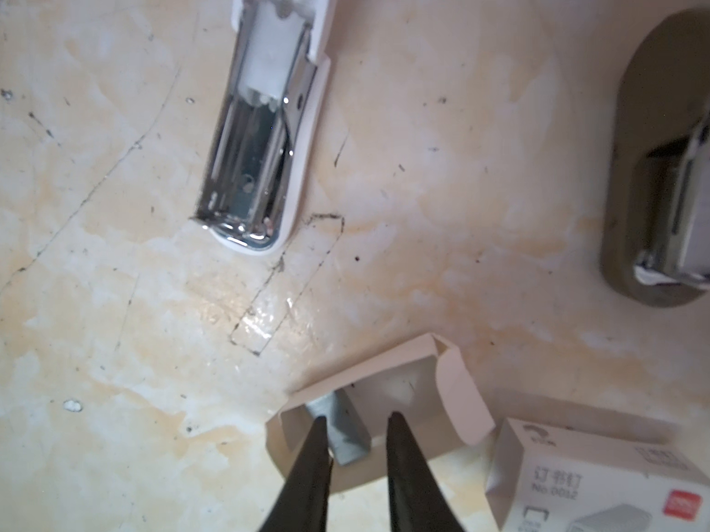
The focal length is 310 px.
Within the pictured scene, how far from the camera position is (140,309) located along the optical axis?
0.112 meters

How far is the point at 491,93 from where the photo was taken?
8.7 cm

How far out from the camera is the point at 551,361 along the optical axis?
100 mm

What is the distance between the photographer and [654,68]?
0.237ft

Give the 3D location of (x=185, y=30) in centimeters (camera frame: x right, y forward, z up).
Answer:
(-5.1, 9.2, 6.7)

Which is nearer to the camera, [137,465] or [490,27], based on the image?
[490,27]

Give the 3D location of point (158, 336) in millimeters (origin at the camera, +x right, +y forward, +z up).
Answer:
(-72, 113, -24)

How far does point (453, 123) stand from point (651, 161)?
49 millimetres

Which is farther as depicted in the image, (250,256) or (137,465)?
(137,465)

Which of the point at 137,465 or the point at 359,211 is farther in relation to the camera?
the point at 137,465

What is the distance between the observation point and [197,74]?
94 millimetres

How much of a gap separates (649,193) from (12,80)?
193 millimetres

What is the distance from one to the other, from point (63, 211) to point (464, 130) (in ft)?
0.447

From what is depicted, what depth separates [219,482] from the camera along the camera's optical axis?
0.123 m

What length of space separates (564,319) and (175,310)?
0.428 feet

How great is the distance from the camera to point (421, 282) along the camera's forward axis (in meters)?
0.099

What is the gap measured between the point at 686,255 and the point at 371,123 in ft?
0.280

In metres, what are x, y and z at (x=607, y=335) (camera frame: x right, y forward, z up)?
(0.079, 0.097, -0.020)

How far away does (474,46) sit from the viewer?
8.5 centimetres

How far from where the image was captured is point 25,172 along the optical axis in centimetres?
10.6

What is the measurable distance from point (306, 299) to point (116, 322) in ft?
0.239
